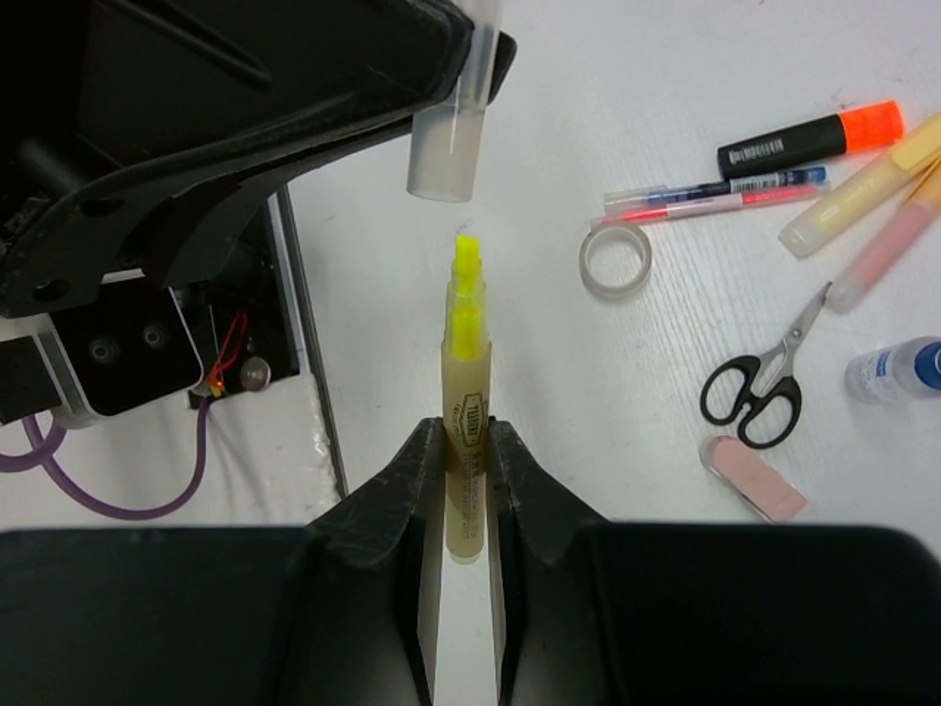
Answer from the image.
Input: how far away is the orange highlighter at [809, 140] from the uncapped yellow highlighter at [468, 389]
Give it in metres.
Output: I get 0.359 metres.
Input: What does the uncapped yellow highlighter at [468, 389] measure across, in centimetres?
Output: Looks like 1.0 centimetres.
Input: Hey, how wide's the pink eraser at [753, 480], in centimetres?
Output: Around 2.3 centimetres across.
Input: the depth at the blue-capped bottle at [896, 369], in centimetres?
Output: About 29.0 centimetres.
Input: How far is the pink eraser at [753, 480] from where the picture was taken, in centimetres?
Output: That's 34.1 centimetres.
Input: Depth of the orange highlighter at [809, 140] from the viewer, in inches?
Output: Somewhere near 14.5 inches.
